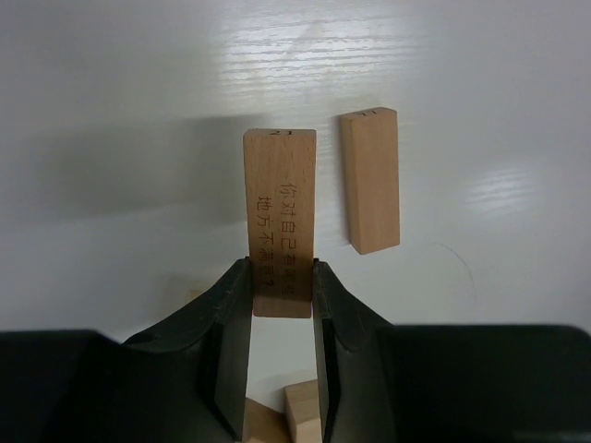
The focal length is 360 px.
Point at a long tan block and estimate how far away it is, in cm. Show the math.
Position in the image: (280, 156)
Edge pixels: (247, 223), (313, 223)
Size in the image = 313 − 247 = 66 px
Physical size ≈ 2.4 cm
Distance = focal length × physical size / size in the image = 360 × 2.4 / 66 = 13.1 cm
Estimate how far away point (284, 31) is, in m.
0.16
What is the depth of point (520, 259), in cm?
25.7
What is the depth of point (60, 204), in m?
0.16
